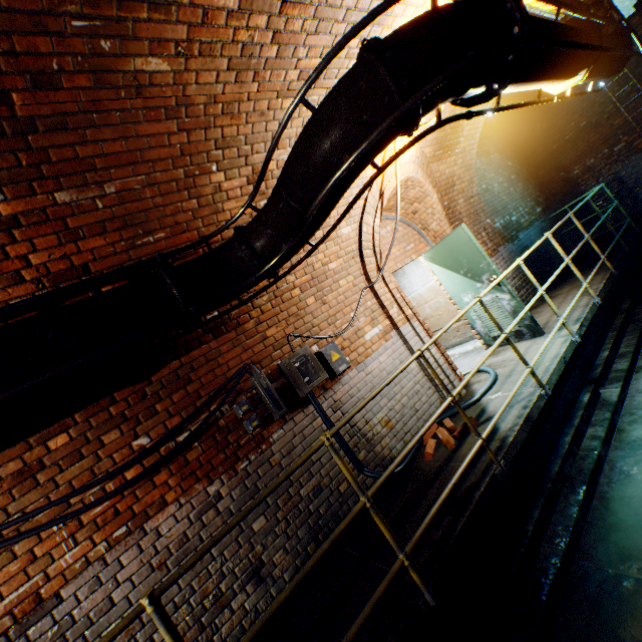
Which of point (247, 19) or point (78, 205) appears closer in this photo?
point (247, 19)

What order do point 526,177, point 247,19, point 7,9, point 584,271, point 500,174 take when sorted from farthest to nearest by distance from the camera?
point 526,177, point 500,174, point 584,271, point 247,19, point 7,9

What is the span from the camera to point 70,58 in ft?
5.49

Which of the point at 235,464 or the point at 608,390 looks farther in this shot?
the point at 608,390

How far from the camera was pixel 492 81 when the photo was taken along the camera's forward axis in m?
2.09

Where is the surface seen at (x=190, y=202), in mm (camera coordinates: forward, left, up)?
(2920, 1191, 1081)

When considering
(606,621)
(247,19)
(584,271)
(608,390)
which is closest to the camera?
(247,19)

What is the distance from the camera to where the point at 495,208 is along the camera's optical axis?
7598 millimetres

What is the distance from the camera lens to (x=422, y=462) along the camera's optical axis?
373 cm

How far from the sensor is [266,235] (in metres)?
2.62

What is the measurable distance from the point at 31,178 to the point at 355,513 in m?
3.06

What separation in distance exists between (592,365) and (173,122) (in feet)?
19.6

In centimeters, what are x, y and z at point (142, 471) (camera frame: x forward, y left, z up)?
(279, 155, -131)

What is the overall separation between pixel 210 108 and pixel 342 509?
160 inches

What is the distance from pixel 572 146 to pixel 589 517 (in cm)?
991

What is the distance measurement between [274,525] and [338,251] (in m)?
3.35

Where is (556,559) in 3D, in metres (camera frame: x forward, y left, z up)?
(2.76, -2.02, -2.05)

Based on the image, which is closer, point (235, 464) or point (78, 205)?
point (78, 205)

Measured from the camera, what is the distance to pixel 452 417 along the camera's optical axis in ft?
14.1

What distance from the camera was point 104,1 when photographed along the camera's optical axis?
5.11 feet

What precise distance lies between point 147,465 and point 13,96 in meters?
2.76

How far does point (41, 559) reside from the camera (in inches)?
95.3

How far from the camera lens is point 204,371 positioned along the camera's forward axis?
10.9 feet
